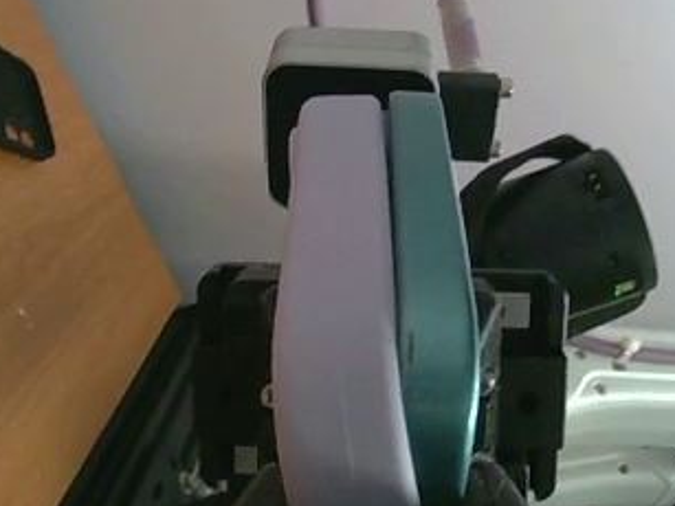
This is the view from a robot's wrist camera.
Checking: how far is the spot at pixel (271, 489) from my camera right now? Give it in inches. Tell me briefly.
The depth of the spot at pixel (271, 489) is 3.3 inches.
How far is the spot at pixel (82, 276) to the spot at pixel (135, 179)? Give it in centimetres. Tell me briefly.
distance from the spot at pixel (82, 276) to the spot at pixel (135, 179) is roughly 17.8 centimetres
